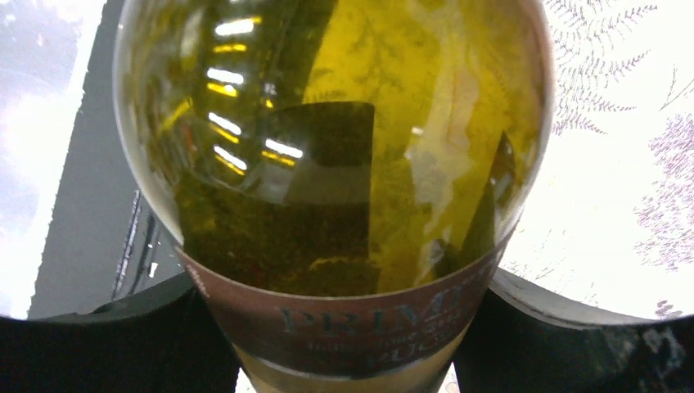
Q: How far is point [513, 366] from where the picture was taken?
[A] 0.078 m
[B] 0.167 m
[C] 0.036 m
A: [A] 0.078 m
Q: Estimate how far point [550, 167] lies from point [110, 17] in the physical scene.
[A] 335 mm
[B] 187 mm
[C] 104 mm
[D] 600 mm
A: [A] 335 mm
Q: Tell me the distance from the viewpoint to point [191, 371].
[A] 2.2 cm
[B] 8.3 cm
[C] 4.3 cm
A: [B] 8.3 cm
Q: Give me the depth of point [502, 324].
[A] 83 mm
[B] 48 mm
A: [A] 83 mm
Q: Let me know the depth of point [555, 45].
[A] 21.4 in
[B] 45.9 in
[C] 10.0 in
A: [C] 10.0 in
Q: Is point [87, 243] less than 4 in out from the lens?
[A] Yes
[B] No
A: [B] No
